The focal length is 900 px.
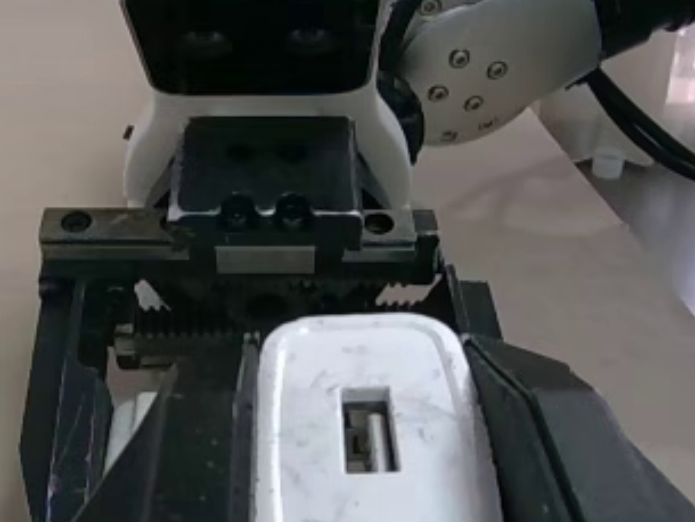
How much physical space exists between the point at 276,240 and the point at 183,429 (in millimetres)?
86

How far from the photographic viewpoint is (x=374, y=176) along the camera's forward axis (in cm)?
19.4

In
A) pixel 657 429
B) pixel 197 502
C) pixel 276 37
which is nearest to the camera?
pixel 197 502

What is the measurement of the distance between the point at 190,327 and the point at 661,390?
0.115m

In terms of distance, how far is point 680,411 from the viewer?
21.5 cm

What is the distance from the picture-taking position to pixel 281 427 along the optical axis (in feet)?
0.282

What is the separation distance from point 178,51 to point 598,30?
0.463ft

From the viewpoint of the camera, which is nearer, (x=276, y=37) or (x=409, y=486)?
(x=409, y=486)

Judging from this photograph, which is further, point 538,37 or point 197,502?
point 538,37

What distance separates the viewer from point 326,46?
156 millimetres

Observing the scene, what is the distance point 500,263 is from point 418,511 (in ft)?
0.653

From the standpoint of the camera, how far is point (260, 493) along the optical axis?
0.260 feet

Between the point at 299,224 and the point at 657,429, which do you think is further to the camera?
the point at 657,429

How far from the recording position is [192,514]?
6.7cm

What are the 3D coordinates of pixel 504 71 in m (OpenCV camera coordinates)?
(0.043, -0.052, 0.256)

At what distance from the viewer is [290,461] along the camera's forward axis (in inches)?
3.24

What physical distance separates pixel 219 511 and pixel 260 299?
0.111m

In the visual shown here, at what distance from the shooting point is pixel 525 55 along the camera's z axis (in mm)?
253

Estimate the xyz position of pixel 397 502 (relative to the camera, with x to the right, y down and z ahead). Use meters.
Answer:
(0.004, 0.021, 0.079)

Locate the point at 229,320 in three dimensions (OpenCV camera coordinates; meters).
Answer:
(-0.025, 0.012, 0.185)

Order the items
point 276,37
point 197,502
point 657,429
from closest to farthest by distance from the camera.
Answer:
point 197,502, point 276,37, point 657,429

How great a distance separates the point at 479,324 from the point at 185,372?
4.13 inches

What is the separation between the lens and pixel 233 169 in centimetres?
16.6
